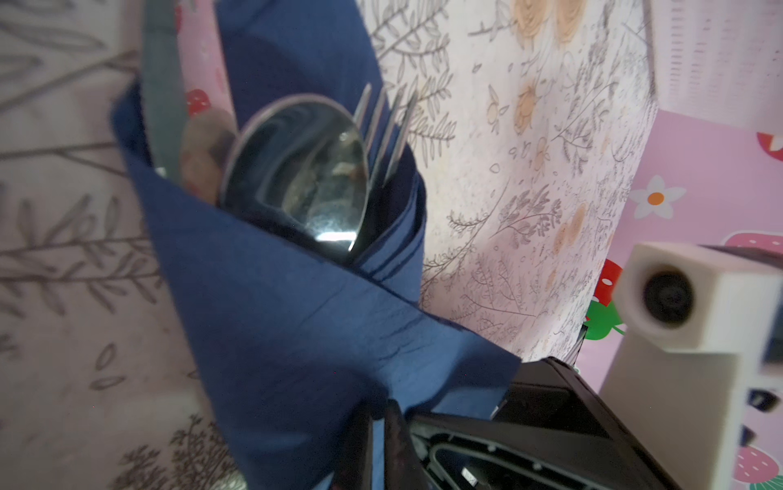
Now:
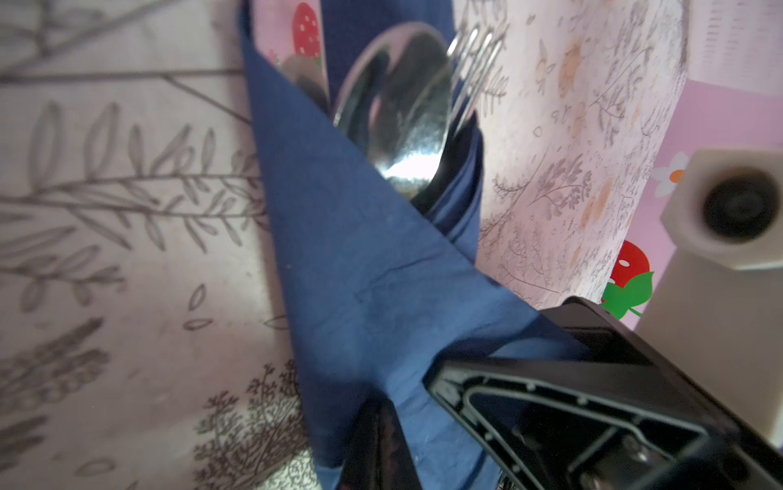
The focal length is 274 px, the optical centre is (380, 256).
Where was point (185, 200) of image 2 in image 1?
[87, 265]
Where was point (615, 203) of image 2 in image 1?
[591, 226]
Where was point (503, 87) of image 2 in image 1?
[451, 131]
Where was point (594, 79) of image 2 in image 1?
[554, 115]
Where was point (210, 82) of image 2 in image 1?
[110, 154]
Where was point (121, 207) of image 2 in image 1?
[11, 278]
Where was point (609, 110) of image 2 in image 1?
[574, 142]
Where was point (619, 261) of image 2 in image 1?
[602, 280]
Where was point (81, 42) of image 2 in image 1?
out of view
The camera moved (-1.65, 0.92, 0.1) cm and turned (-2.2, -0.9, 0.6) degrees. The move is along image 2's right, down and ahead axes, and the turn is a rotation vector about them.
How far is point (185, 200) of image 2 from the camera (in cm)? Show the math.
Match in image 1: (87, 265)
Lens distortion: small
With the camera's turn undone = (87, 265) rotated by (2.2, 0.9, -0.6) degrees = (96, 257)
Shift in x = 96 - 185 = -89 px
Pixels from centre = 96 - 380 = -284 px
Depth = (focal length * move right - pixels from centre * move ahead) / shift = (274 * (-1.65) - (-284) * 0.1) / (-89) = (-452.1 - (-28.4)) / (-89) = -423.7 / (-89) = 4.8 cm
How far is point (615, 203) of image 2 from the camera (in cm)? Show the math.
Match in image 1: (591, 226)
Lens distortion: small
With the camera's turn undone = (591, 226) rotated by (2.2, 0.9, -0.6) degrees = (599, 213)
Shift in x = 599 - 615 = -16 px
Pixels from centre = 599 - 380 = 219 px
Depth = (focal length * move right - pixels from centre * move ahead) / shift = (274 * (-1.65) - 219 * 0.1) / (-16) = (-452.1 - 21.9) / (-16) = -474 / (-16) = 29.6 cm
